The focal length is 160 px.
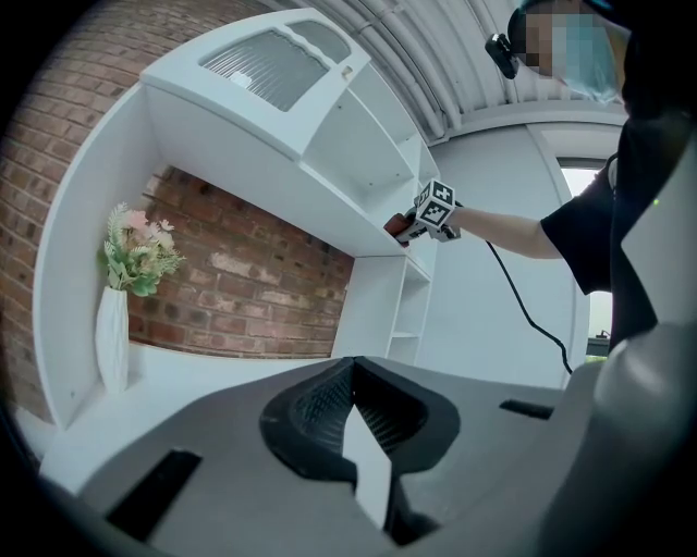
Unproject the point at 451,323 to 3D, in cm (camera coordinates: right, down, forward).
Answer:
(61.6, 29.0, 89.5)

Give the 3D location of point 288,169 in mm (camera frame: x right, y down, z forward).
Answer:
(-109, -187, 247)

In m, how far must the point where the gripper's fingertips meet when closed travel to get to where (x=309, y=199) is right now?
0.328

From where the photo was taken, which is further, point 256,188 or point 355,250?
point 355,250

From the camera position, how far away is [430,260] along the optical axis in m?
0.727

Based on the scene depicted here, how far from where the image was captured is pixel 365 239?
48.0 cm

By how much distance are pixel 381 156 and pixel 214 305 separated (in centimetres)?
72.4

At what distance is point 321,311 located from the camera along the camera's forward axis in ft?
2.206

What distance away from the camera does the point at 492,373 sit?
0.657 metres

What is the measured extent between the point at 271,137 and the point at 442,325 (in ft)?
3.720

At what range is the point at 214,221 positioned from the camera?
0.375 m

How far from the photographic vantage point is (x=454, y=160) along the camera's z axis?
3.697 ft

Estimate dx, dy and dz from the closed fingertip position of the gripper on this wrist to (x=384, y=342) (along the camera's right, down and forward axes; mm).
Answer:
(97, 148, 368)

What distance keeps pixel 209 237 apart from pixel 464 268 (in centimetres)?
125.3

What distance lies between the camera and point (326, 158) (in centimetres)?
54.5

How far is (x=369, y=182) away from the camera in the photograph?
0.649 metres

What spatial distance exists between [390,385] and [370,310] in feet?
1.584

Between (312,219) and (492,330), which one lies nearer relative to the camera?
(312,219)

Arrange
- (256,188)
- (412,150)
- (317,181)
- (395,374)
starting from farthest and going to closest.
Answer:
1. (412,150)
2. (256,188)
3. (317,181)
4. (395,374)

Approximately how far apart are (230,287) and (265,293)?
11.2 cm

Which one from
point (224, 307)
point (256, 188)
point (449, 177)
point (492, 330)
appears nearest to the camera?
point (256, 188)

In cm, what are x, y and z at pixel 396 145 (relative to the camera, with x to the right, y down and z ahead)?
(23.0, -65.4, 67.4)

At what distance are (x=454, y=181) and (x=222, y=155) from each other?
4.908ft

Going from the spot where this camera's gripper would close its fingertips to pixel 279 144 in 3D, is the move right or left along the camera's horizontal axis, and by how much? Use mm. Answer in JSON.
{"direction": "left", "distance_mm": 114}

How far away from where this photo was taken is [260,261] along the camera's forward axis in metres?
0.486

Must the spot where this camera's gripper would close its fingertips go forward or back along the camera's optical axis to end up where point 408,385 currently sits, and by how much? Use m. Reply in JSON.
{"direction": "back", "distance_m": 0.042}
